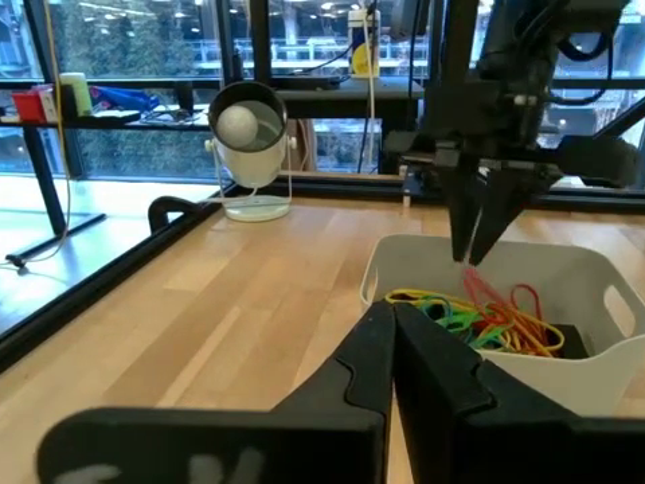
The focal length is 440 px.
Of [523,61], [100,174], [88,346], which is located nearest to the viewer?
[523,61]

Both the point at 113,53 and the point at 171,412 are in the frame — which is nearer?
the point at 171,412

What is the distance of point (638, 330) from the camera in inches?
11.05

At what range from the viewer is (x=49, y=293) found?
246.6 cm

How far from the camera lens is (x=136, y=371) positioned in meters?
0.359

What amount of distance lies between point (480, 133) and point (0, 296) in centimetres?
287.9

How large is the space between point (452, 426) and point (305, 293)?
414 millimetres

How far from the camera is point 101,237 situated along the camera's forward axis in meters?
3.243

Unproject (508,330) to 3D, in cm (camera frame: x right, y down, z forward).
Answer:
(14.7, 7.0, 33.6)

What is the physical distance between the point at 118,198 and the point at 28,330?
3.918 m

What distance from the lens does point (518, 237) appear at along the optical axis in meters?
0.600

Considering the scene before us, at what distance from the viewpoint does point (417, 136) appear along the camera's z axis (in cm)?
35.3

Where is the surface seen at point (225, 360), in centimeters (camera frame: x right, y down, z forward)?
(-8.2, 10.1, 37.1)

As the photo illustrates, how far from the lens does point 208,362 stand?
0.370 m

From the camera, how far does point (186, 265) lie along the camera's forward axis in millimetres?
541

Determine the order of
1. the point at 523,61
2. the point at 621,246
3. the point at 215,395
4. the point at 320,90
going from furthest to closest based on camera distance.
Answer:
the point at 320,90 > the point at 621,246 > the point at 215,395 > the point at 523,61

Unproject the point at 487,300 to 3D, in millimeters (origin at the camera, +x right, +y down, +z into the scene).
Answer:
(150, 53, 389)

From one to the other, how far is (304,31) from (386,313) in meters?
3.448

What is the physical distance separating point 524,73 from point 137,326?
1.298ft

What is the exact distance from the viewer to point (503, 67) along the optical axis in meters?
0.309

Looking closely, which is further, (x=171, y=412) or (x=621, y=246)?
(x=621, y=246)

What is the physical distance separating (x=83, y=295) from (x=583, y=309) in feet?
1.582

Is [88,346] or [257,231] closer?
[88,346]
